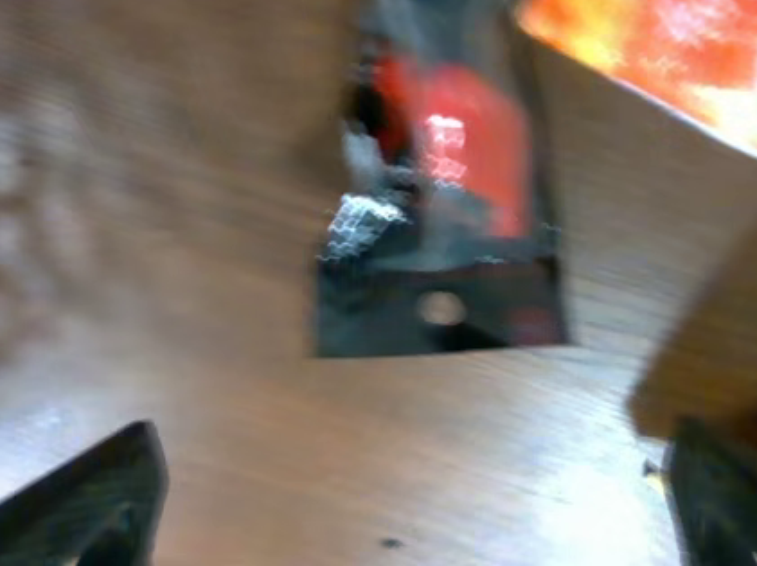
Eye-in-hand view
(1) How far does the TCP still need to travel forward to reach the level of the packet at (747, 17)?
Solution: Close to 6.5 cm.
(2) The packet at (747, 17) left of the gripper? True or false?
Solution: false
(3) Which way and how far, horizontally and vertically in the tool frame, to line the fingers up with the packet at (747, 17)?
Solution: Move the gripper 7.3 cm right and 6.1 cm up.
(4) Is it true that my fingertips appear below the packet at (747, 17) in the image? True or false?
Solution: True.
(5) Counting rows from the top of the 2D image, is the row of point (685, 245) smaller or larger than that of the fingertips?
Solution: The row number is smaller for point (685, 245).
